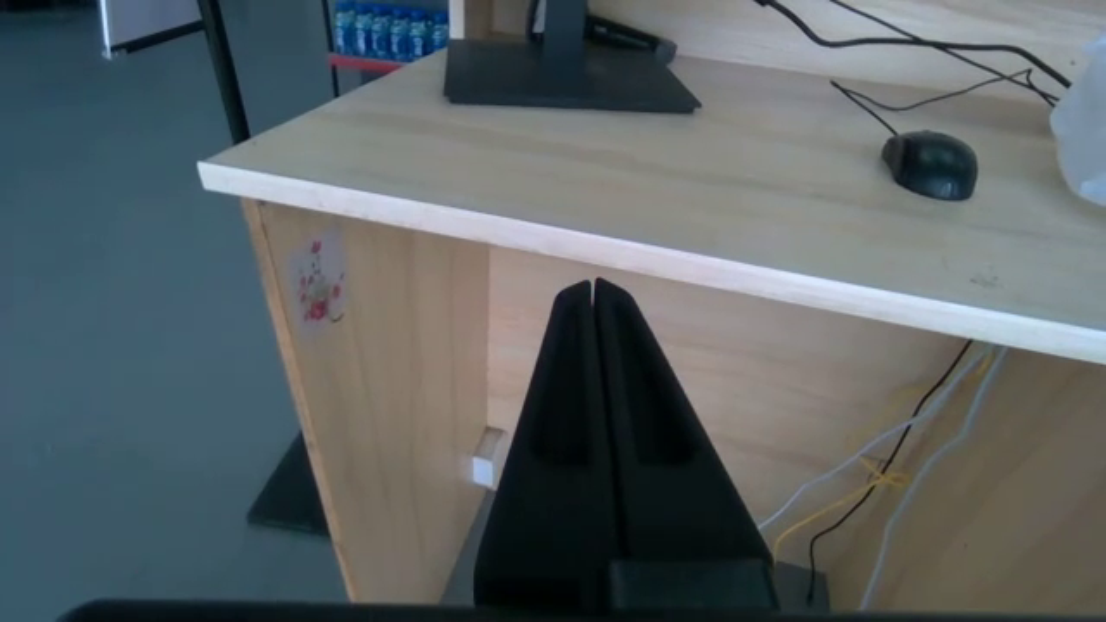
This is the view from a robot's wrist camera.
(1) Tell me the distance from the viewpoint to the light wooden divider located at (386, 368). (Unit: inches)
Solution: ~23.7 inches
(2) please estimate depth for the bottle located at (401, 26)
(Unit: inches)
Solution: ~72.7 inches
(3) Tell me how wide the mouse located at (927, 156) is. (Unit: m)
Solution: ~0.066 meters
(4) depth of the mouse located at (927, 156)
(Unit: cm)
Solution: ~40.2 centimeters
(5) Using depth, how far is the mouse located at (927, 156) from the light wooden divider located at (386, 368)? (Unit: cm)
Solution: ~51.8 centimeters
